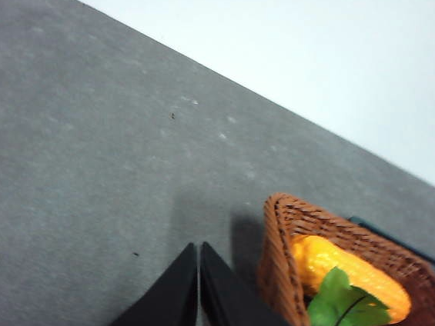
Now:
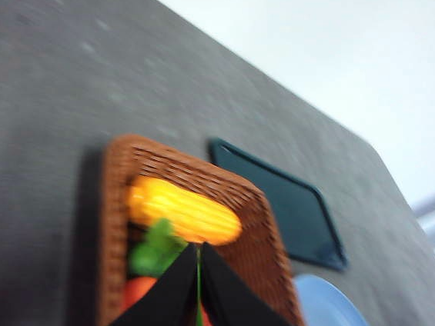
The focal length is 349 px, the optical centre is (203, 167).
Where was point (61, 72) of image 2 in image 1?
[207, 154]
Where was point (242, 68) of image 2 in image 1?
[361, 155]
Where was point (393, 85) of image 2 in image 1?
out of view
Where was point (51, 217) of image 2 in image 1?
hidden
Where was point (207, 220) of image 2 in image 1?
[375, 286]
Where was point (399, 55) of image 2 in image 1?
out of view
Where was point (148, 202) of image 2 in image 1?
[310, 258]
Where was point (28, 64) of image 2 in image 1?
[182, 147]
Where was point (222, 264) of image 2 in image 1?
on the gripper
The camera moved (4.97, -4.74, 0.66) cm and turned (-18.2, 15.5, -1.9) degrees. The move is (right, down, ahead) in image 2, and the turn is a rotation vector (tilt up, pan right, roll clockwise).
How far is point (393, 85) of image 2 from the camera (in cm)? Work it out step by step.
Same point in image 1: out of view, so can't triangulate
Depth ≈ 96.5 cm
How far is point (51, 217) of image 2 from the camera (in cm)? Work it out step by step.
Same point in image 1: hidden, so can't triangulate
Depth ≈ 28.3 cm
